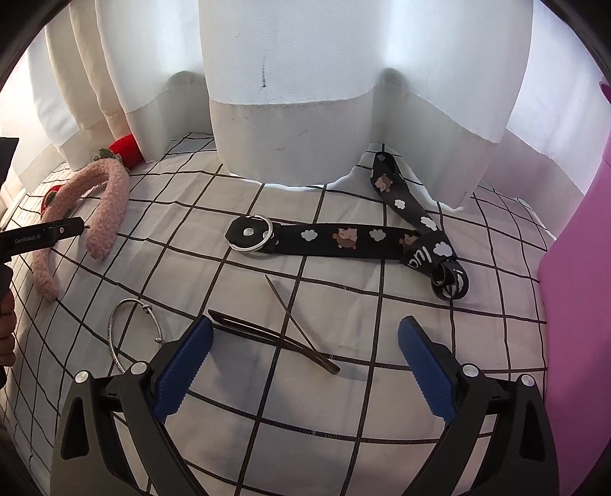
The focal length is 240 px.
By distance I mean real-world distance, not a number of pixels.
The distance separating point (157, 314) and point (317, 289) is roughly 9.6 cm.
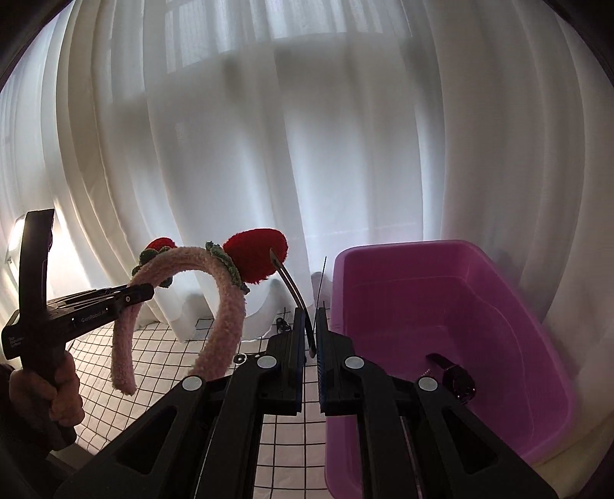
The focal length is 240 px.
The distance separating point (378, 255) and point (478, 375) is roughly 27.6 cm.
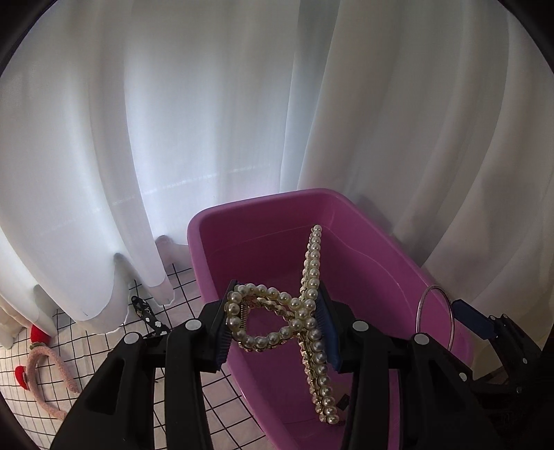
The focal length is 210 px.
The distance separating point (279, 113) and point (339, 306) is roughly 25.3 cm.
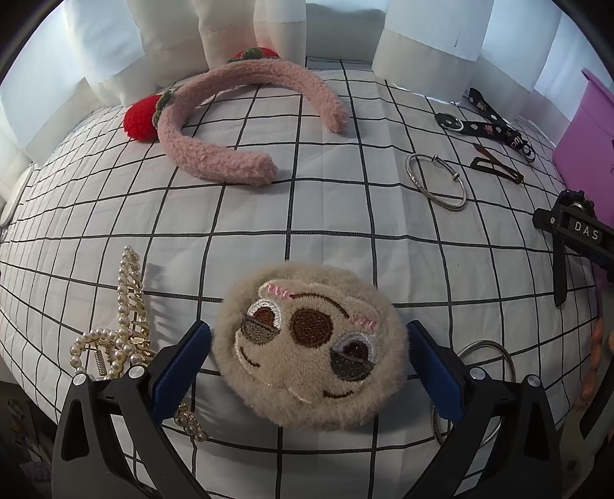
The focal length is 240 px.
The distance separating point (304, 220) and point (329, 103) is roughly 9.8 cm.
